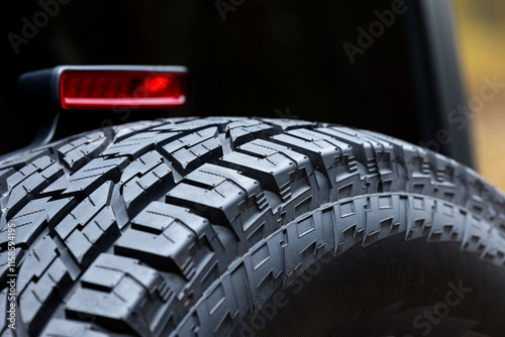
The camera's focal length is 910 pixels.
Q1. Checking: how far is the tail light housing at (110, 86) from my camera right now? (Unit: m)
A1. I'd estimate 0.923 metres.

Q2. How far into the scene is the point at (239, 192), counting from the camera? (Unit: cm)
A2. About 70.6 centimetres from the camera.

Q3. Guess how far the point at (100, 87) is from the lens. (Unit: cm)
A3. It's about 92.0 centimetres away.

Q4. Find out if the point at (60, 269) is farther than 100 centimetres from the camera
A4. no

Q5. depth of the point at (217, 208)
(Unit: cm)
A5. It's about 68.5 centimetres away.

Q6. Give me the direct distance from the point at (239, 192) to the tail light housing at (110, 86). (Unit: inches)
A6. approx 10.8 inches

